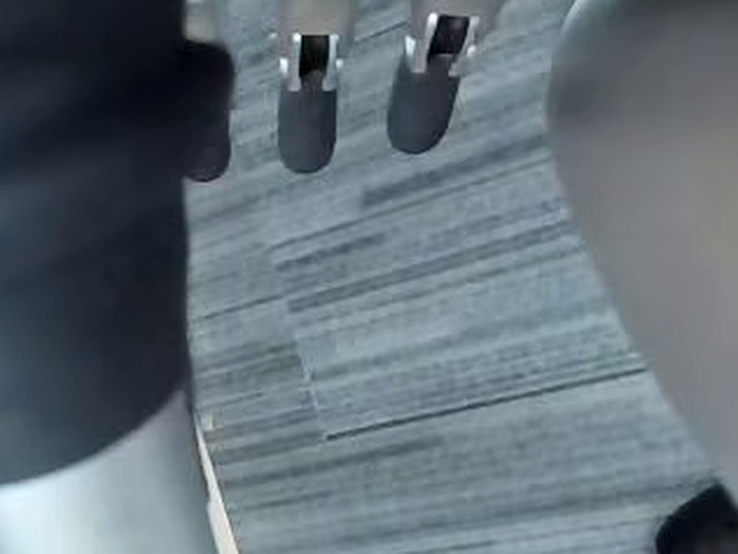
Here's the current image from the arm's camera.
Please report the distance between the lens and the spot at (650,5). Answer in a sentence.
The depth of the spot at (650,5) is 6.8 in.

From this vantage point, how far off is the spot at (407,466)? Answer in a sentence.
The spot at (407,466) has a depth from the camera of 25.1 in.

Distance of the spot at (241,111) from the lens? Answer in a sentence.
The camera sees the spot at (241,111) at a depth of 24.5 in.

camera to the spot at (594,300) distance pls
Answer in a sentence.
The spot at (594,300) sits 23.8 in from the camera.

